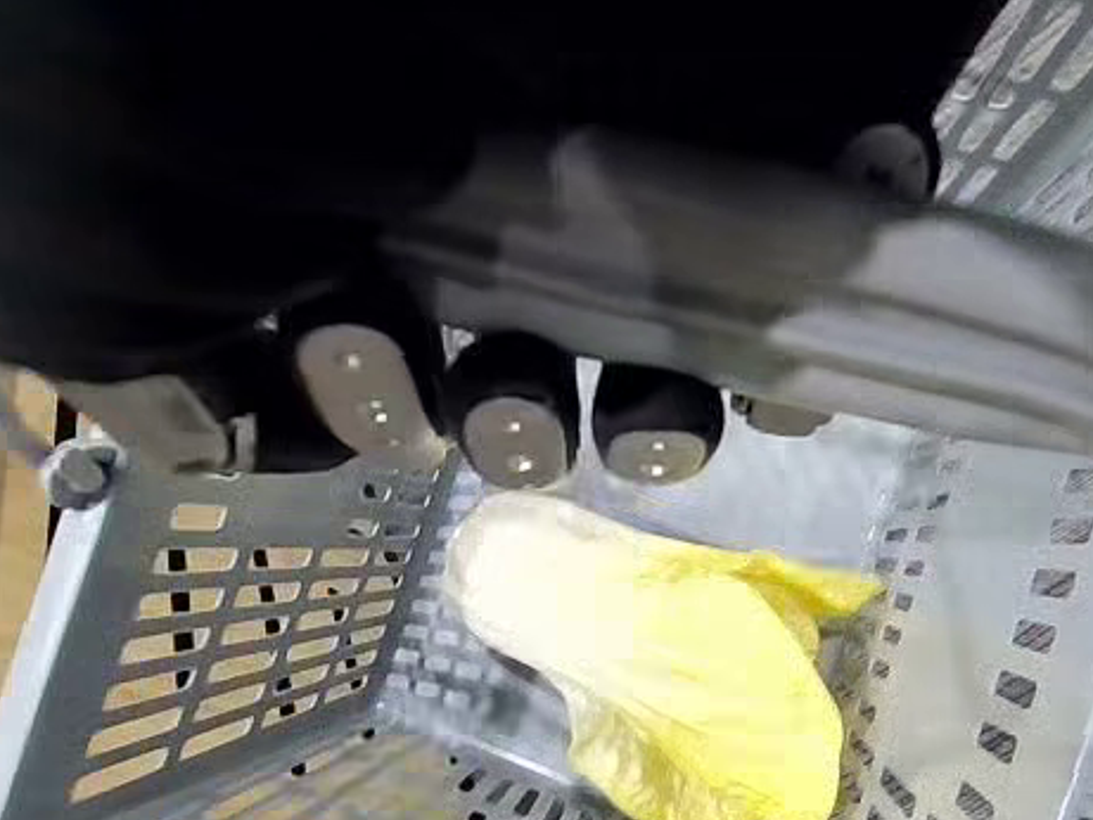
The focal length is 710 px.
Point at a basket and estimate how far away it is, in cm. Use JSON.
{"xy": [269, 806], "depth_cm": 25.5}
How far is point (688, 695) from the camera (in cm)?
29.0
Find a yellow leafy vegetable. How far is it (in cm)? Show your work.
Pixel: (676, 645)
Endpoints: (610, 800), (675, 541)
Apparent span = √((675 − 610)² + (800 − 541)²) = 267 px
Actual span ≈ 11.2 cm
Distance from the camera = focal length × actual span ÷ apparent span = 710 × 11.2 ÷ 267 = 29.8 cm
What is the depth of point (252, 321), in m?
0.065
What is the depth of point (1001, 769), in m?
0.152
